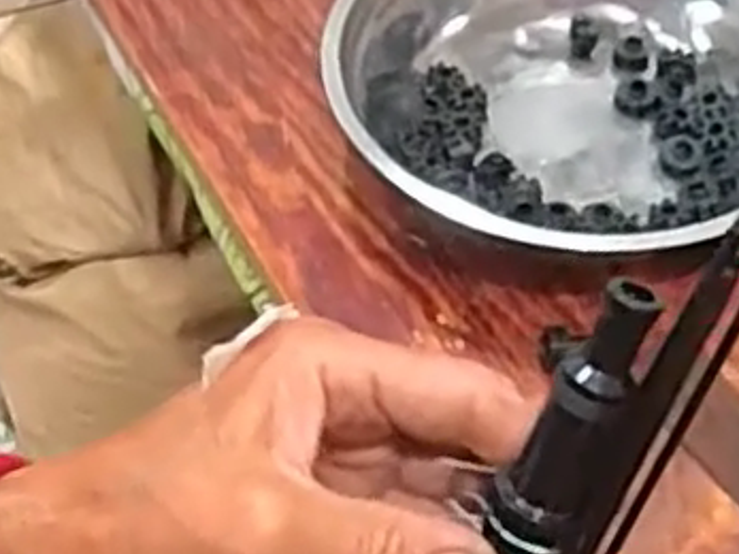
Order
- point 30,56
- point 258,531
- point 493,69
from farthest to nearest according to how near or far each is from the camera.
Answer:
1. point 30,56
2. point 493,69
3. point 258,531

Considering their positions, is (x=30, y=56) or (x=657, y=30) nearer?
(x=657, y=30)

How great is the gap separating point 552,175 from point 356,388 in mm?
292

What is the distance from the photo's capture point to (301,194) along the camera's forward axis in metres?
0.587

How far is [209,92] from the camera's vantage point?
64.4 centimetres

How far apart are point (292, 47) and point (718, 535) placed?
32.3 cm

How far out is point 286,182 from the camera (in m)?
0.592

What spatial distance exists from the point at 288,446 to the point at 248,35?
0.380 metres

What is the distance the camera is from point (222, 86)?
2.112 feet

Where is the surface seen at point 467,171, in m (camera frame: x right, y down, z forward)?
(0.044, -0.047, 0.579)

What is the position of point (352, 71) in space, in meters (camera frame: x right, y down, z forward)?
(-0.007, -0.090, 0.565)

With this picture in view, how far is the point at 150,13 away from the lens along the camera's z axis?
678 mm

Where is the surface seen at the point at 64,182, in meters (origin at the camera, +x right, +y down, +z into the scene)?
(-0.239, -0.075, 1.030)

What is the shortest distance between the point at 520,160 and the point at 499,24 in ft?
0.284

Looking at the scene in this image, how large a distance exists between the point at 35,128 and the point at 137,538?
766mm

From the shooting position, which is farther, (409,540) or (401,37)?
(401,37)

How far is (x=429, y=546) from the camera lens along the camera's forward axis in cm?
31.2

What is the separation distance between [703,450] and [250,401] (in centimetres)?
23.8

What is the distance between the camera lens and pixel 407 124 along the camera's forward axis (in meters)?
0.601

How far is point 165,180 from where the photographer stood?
3.163ft

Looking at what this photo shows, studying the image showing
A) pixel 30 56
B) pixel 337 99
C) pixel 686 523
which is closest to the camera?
pixel 686 523

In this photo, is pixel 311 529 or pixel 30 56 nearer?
pixel 311 529

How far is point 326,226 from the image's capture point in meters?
0.575
